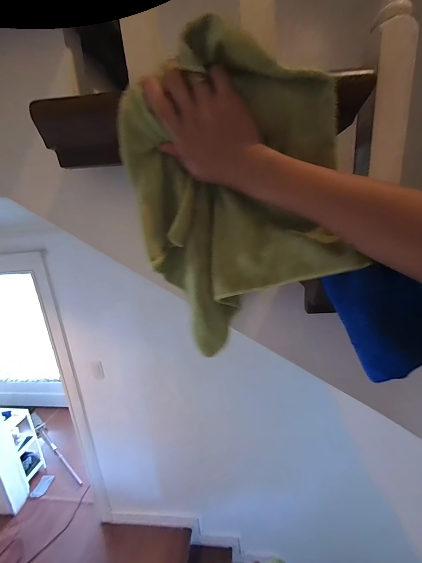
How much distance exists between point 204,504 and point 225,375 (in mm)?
1001

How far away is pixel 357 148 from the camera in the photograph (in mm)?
320

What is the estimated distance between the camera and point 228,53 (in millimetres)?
213

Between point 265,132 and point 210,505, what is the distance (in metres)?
2.628

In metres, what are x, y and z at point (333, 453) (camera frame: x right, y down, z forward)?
(1.061, 1.494, 2.032)

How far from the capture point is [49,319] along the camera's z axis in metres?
1.453

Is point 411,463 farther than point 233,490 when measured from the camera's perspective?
No

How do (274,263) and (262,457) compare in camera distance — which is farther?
(262,457)

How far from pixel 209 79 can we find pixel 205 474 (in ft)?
8.604

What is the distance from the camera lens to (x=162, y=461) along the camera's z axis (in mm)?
1972

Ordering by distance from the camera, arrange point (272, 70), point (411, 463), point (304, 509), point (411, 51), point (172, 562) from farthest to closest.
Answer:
point (304, 509), point (172, 562), point (411, 463), point (411, 51), point (272, 70)

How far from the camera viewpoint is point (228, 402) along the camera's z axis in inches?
91.40

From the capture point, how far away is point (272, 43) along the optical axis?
27.7cm

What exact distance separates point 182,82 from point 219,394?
8.129 feet

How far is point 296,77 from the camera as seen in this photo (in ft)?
0.708

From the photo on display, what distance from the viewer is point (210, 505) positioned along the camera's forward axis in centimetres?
193.5

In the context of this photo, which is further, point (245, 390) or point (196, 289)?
point (245, 390)

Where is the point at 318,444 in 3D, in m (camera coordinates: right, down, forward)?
(0.971, 1.464, 2.103)

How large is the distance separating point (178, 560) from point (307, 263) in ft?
8.125

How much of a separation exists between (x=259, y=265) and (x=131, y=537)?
2.546 metres

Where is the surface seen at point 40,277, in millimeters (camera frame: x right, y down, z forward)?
(-1020, -24, 1401)

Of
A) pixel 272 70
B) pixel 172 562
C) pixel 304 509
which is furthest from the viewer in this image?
pixel 304 509

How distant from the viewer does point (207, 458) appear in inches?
83.26
